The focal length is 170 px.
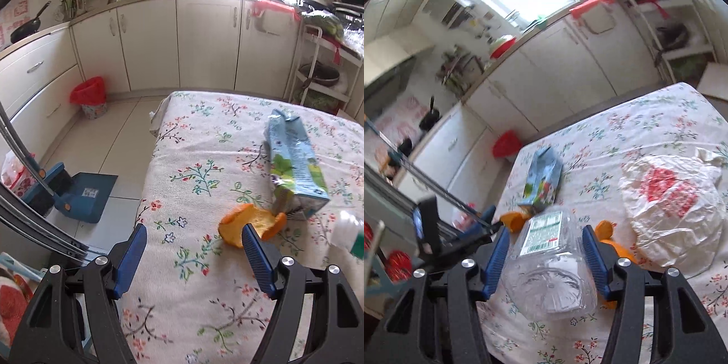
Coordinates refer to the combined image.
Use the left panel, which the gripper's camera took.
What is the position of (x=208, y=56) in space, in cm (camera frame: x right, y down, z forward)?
(14.9, -77.1, 84.5)

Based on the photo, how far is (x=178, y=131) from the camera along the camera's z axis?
0.220 meters

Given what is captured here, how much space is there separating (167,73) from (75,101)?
651 mm

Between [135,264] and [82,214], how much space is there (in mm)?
603

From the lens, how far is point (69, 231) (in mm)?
592

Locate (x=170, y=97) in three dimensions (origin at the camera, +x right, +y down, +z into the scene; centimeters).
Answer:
(-2.4, -16.7, 31.3)

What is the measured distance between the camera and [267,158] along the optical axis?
19.2 cm

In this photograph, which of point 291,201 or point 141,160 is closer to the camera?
point 291,201

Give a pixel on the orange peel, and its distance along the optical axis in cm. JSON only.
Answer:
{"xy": [236, 225], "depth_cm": 12.8}

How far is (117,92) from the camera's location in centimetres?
110.4

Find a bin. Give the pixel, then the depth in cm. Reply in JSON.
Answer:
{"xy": [90, 98], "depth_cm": 91.1}

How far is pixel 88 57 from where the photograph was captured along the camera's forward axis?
0.848 m

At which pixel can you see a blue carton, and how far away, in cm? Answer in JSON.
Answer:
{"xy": [292, 162], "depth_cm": 14.3}

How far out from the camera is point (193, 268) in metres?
0.128

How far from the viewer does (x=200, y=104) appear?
259 mm

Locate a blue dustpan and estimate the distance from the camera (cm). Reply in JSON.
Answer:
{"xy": [87, 196], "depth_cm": 61.5}

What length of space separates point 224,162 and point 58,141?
114.7 centimetres

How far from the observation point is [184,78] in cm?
100.0

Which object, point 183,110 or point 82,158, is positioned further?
point 82,158

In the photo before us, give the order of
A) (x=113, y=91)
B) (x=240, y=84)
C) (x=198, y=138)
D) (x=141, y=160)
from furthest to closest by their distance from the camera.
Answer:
(x=113, y=91) > (x=240, y=84) > (x=141, y=160) > (x=198, y=138)

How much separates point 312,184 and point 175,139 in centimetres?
16.4
